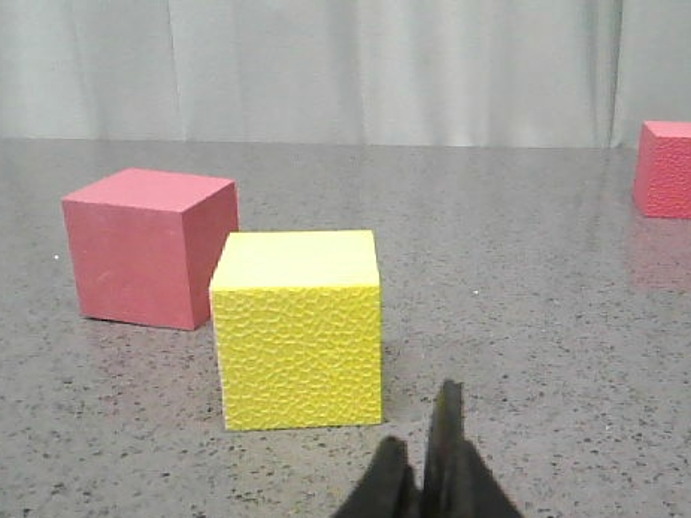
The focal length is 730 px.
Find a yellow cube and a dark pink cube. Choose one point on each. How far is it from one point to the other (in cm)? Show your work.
Yellow cube: pixel (296, 330), depth ≈ 26.6 cm
Dark pink cube: pixel (147, 247), depth ≈ 34.3 cm
Offset across the image ≈ 9.2 cm
Depth offset = 34.3 − 26.6 = 7.7 cm
Distance = √(offset across the image² + depth offset²) = √(9.2² + 7.7²) = 12.0 cm
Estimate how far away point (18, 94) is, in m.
0.739
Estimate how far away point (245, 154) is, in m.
0.714
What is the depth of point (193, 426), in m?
0.284
